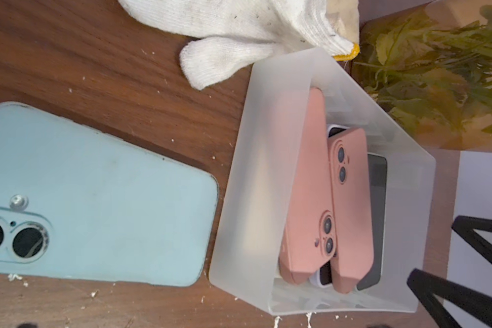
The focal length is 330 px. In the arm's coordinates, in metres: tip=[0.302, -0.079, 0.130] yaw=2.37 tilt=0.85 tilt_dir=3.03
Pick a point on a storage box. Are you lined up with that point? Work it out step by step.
Storage box: pixel (244, 272)
Spot straight below the gripper: (61, 238)
Error right in the picture ≈ 0.113 m
Error up in the picture ≈ -0.038 m
Picture right, in the arm's axes = (cos(yaw), sin(yaw)) = (cos(2.37), sin(2.37)) = (-0.717, 0.697)
Picture up, in the arm's axes = (-sin(yaw), cos(yaw)) = (-0.697, -0.717)
Move = error right · picture right + error up · picture up = 0.113 · (-0.717, 0.697) + (-0.038) · (-0.697, -0.717) = (-0.055, 0.106) m
Goal = tip + move = (0.302, -0.079) + (-0.055, 0.106) = (0.247, 0.027) m
Distance to move = √((-0.055)² + 0.106²) = 0.119 m
Lined up (within 0.02 m)? 0.119 ≥ 0.02, so no
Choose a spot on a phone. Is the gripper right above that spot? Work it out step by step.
Phone: pixel (73, 205)
Spot straight below the gripper: (61, 238)
Error right in the picture ≈ 0.007 m
Error up in the picture ≈ 0.016 m
Picture right, in the arm's axes = (cos(yaw), sin(yaw)) = (cos(2.37), sin(2.37)) = (-0.717, 0.697)
Picture up, in the arm's axes = (-sin(yaw), cos(yaw)) = (-0.697, -0.717)
Move = error right · picture right + error up · picture up = 0.007 · (-0.717, 0.697) + 0.016 · (-0.697, -0.717) = (-0.016, -0.007) m
Goal = tip + move = (0.302, -0.079) + (-0.016, -0.007) = (0.286, -0.086) m
Distance to move = √((-0.016)² + (-0.007)²) = 0.017 m
Lined up (within 0.02 m)? 0.017 < 0.02, so yes
